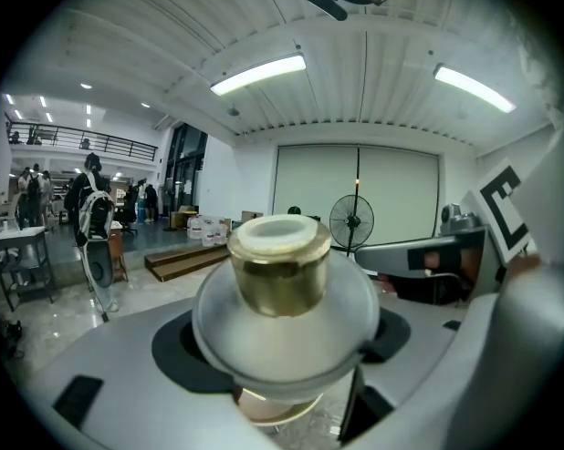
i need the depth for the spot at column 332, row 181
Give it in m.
2.582 m.
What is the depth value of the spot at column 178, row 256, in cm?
195.8 cm.
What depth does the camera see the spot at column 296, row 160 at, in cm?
281.9 cm.
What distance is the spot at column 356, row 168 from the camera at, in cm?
238.7 cm.
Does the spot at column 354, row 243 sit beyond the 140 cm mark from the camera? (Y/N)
Y.
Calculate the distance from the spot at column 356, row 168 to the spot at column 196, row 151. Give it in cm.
502.9 cm.
